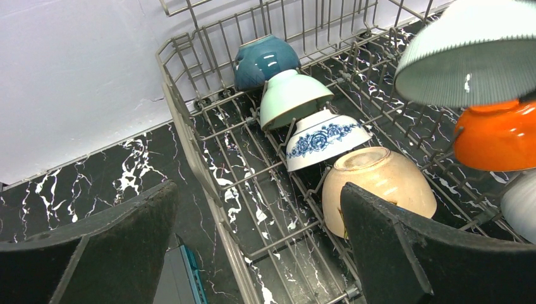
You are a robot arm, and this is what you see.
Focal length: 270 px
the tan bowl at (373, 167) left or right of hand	Right.
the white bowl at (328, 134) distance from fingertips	19.3cm.
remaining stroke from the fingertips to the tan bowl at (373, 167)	7.6cm.
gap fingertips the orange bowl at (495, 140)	27.9cm.
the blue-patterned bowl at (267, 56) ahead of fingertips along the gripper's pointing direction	32.0cm.
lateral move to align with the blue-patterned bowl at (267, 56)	Right 0.9cm.
